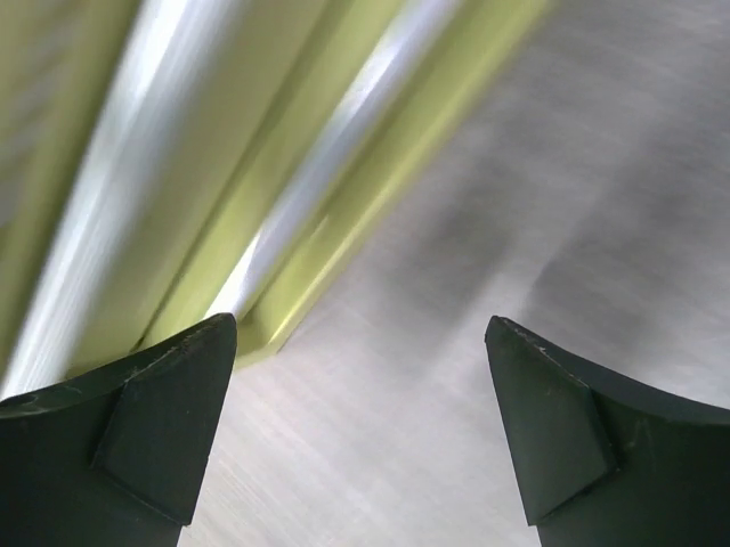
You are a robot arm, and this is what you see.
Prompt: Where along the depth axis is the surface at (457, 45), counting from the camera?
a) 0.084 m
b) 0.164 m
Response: b

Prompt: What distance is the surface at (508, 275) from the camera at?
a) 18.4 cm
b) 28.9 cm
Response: a

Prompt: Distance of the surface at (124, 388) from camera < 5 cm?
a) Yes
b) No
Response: b

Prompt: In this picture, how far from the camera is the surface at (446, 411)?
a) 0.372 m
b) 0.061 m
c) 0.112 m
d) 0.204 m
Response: d

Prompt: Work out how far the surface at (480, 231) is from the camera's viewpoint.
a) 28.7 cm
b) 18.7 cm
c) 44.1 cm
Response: b

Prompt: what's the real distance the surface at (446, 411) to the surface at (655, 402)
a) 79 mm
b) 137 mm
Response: b

